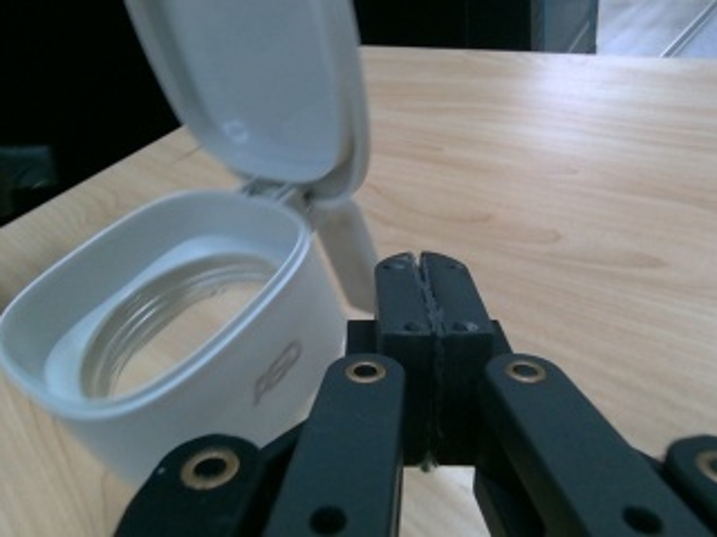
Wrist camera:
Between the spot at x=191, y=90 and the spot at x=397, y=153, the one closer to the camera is the spot at x=191, y=90.
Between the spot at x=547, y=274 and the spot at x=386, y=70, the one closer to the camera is the spot at x=547, y=274.
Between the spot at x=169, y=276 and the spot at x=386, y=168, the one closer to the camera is the spot at x=169, y=276.
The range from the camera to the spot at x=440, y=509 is 6 in.
